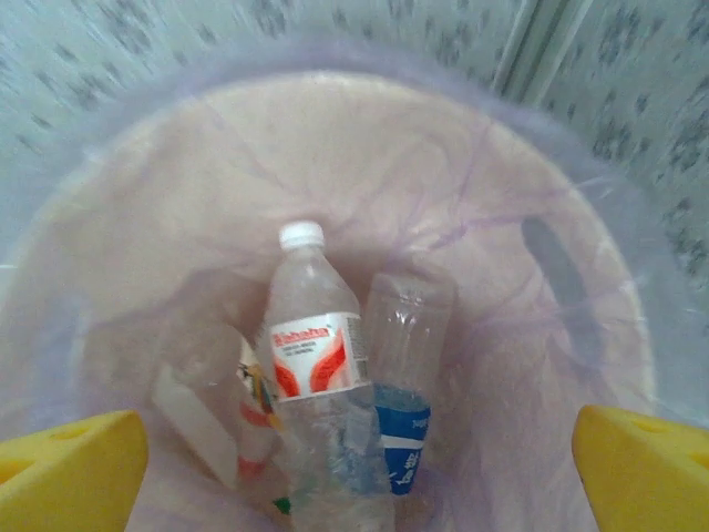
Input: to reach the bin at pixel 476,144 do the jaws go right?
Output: Yes
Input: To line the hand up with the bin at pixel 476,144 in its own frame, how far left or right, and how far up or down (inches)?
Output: Move the gripper 2.5 inches to the right and 1.3 inches up.
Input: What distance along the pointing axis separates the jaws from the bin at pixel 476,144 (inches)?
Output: Close to 6.3 inches.
